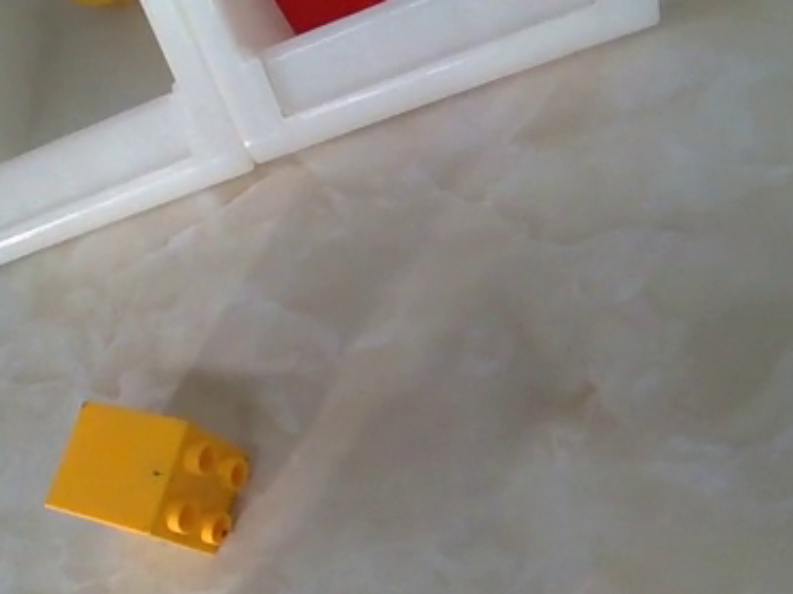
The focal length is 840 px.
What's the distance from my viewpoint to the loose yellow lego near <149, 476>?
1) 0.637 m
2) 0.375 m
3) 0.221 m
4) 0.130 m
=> 3)
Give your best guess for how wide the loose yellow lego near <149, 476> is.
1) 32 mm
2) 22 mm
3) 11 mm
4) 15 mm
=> 1)
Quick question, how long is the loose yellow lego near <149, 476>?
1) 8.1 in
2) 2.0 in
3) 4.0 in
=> 2)
